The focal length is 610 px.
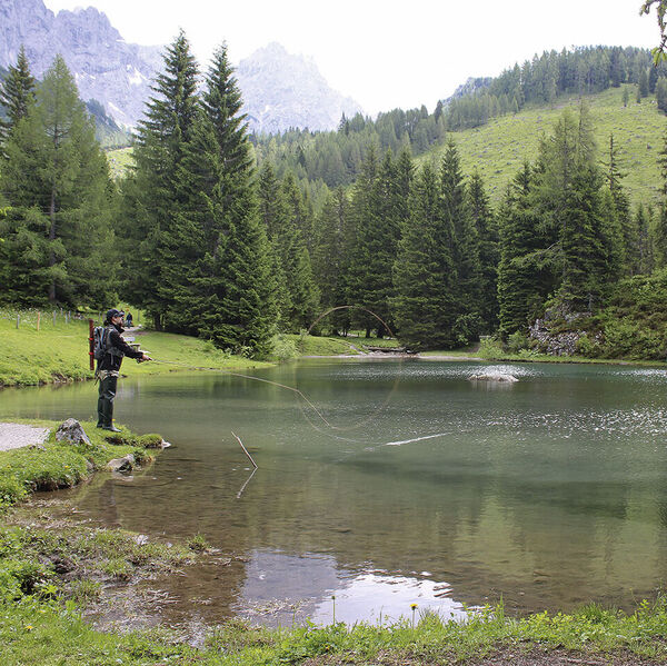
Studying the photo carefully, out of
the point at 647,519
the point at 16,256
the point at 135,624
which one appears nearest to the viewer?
the point at 135,624

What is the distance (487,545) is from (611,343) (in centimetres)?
4660

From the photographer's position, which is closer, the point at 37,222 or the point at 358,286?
the point at 37,222

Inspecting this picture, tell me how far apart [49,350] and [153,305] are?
18059mm

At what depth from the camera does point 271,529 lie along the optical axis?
8445 mm

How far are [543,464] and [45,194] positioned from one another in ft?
140

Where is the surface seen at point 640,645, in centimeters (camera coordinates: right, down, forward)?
(233, 236, 460)

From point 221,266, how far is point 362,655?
44.7m

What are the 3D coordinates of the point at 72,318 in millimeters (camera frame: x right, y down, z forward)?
(-18664, -1035, 43500)

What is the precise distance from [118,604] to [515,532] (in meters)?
5.28

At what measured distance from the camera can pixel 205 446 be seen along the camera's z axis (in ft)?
48.9

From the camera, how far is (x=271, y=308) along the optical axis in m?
48.6

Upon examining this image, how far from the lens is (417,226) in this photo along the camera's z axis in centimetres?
6844

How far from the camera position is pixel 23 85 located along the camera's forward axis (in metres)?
56.3

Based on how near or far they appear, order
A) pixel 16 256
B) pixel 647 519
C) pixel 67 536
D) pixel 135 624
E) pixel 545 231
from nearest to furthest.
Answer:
pixel 135 624 < pixel 67 536 < pixel 647 519 < pixel 16 256 < pixel 545 231

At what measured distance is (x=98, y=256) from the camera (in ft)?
147

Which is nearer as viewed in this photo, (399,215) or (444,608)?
(444,608)

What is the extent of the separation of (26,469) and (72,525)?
2.44 meters

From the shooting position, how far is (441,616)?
5676mm

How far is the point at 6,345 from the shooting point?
29188mm

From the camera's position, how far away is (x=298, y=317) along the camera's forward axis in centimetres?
7325

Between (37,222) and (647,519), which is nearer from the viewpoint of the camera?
(647,519)

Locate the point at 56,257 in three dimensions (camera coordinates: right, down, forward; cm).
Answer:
(-2006, -547, 4394)
